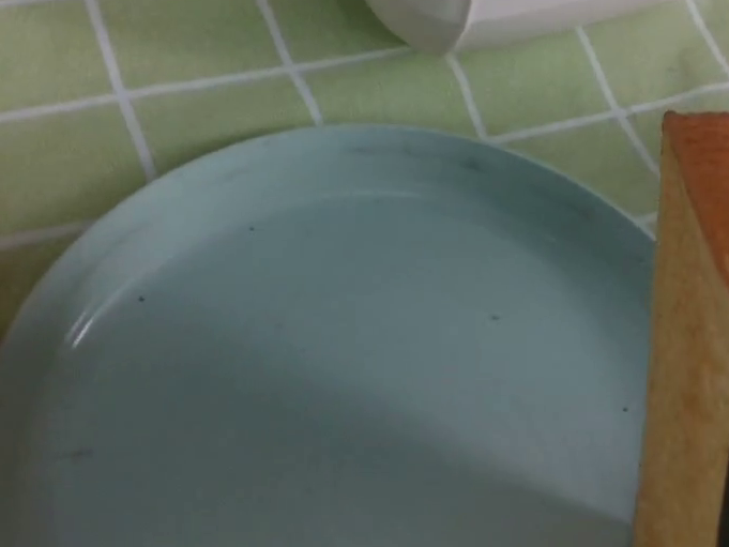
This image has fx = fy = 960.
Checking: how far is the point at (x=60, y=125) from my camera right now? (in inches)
Roughly 11.1 inches from the viewpoint.
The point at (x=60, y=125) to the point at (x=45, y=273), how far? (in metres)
About 0.048 metres apart.
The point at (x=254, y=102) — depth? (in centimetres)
The depth is 29.5 centimetres.
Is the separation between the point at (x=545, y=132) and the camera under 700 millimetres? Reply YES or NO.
YES
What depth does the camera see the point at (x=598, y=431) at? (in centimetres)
Around 25.0 centimetres.
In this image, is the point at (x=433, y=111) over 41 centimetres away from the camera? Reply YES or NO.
NO
